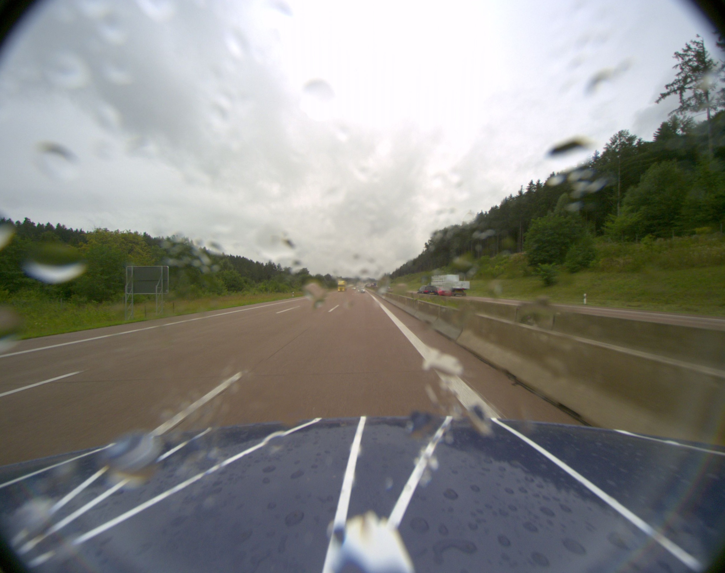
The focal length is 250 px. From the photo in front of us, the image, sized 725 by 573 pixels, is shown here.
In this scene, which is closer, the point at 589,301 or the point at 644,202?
the point at 589,301

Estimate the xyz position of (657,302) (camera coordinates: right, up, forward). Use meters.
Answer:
(25.10, -1.11, 21.76)

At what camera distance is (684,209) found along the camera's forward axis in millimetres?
34732

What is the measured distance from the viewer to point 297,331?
9.87m

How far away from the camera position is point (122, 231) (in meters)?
40.7

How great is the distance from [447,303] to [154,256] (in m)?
58.1

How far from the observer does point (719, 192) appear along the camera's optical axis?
29.1 metres

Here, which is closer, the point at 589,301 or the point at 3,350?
the point at 3,350

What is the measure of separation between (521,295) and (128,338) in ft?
149

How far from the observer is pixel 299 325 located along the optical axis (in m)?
11.4

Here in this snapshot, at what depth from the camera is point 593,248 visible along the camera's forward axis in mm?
37161

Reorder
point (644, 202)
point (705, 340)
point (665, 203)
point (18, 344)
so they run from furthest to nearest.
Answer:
1. point (644, 202)
2. point (665, 203)
3. point (18, 344)
4. point (705, 340)

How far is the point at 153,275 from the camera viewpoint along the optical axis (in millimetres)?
18623

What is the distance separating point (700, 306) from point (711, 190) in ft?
79.6

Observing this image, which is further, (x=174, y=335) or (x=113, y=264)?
(x=113, y=264)

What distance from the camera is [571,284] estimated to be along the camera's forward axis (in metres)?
34.9

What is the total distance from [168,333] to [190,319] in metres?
5.37

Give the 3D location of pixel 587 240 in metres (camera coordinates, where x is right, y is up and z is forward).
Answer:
(32.99, 7.24, 37.51)

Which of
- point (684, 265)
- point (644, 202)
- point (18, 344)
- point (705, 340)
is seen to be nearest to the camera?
point (705, 340)

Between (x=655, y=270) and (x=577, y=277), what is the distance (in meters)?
9.18

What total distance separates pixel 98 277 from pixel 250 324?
33589 mm

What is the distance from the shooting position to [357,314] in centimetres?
1504

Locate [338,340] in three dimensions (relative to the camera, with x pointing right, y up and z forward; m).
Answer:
(-0.79, -1.61, 8.00)
